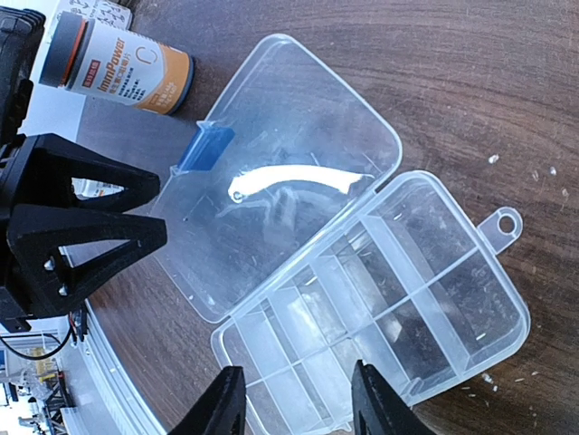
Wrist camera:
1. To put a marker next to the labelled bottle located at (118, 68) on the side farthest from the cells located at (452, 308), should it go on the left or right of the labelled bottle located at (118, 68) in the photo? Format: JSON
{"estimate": "left"}
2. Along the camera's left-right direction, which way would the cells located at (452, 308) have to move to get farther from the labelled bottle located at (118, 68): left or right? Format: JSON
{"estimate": "right"}
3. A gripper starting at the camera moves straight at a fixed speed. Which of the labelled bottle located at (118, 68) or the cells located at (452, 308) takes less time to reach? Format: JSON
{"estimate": "the cells"}
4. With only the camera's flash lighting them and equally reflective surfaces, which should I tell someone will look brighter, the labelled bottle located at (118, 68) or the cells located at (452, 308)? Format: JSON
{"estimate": "the cells"}
